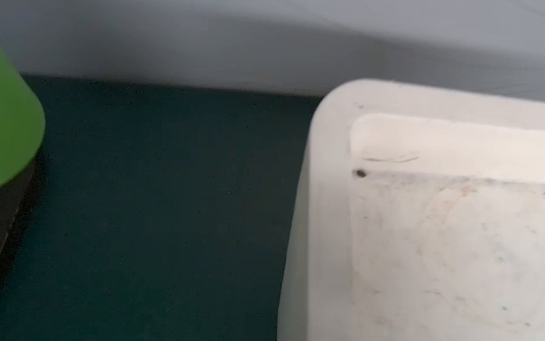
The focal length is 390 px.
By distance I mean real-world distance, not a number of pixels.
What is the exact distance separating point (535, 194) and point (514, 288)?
46mm

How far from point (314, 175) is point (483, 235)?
0.259 ft

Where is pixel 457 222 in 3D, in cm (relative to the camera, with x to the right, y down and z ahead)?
(7.8, 2.0, 15.0)

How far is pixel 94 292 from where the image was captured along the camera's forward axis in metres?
0.385

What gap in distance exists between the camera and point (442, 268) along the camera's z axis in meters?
0.141

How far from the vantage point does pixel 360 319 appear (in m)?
0.134

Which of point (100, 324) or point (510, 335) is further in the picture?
point (100, 324)

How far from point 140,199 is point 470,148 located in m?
0.349

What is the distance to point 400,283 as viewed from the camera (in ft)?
0.458

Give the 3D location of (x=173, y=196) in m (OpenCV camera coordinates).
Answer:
(-0.093, 0.027, 0.430)

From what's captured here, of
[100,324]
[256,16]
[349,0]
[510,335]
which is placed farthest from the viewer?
[256,16]

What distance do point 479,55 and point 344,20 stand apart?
6.65 inches

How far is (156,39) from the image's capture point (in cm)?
46.7

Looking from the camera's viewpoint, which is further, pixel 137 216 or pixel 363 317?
pixel 137 216

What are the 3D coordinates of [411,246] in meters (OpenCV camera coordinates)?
(0.056, 0.028, 0.146)

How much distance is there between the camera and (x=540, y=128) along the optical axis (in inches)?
5.48

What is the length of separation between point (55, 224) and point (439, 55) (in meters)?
0.426

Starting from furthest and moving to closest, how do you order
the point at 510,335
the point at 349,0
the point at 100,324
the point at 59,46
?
the point at 59,46
the point at 349,0
the point at 100,324
the point at 510,335

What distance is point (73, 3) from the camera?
17.45 inches

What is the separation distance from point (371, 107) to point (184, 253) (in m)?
0.300

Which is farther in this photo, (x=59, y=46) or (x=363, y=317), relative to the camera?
(x=59, y=46)

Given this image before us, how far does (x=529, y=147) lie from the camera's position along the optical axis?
0.145 metres

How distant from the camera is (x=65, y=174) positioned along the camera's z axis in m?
0.442
